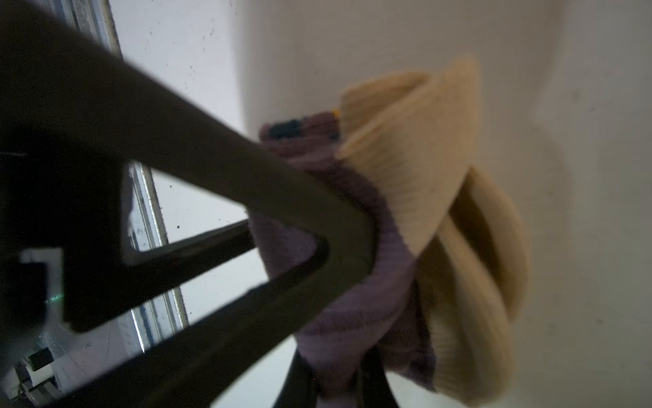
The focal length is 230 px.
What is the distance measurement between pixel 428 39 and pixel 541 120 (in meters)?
0.043

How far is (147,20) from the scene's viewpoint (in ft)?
0.477

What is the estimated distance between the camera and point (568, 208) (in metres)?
0.069

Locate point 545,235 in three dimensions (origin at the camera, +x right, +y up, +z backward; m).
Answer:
(0.068, -0.011, -0.073)

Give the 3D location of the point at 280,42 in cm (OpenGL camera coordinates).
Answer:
(-2.4, 6.7, -10.4)

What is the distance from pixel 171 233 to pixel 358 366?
0.177m

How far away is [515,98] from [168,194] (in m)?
0.208

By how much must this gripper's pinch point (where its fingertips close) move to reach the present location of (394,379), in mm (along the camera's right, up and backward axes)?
(30, -32, -17)

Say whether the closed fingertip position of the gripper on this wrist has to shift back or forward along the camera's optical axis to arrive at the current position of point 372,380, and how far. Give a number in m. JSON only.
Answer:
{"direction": "back", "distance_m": 0.033}

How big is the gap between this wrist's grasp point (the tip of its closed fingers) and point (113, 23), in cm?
24.0

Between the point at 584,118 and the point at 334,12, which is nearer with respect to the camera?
the point at 584,118

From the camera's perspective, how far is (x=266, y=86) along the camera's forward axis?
0.112 meters

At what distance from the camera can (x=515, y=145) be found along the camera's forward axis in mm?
72

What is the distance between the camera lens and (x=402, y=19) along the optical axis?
8.0cm

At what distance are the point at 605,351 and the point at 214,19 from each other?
0.207 metres

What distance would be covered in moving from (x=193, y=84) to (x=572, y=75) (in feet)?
0.557

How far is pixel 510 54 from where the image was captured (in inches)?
2.71

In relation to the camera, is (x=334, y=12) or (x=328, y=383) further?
(x=334, y=12)

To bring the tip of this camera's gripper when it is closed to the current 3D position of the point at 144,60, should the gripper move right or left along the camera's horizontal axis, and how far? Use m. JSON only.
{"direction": "left", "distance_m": 0.127}

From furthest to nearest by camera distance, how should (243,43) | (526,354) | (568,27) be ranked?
(243,43) → (526,354) → (568,27)

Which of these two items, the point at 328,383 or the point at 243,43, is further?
the point at 243,43

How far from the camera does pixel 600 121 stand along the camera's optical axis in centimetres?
6.3

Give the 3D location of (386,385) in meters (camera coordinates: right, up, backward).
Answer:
(0.014, -0.046, -0.060)

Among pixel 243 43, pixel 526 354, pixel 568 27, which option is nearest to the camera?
pixel 568 27

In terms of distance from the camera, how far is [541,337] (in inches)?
3.17

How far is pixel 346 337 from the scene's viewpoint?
0.064m

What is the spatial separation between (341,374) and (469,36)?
0.103 m
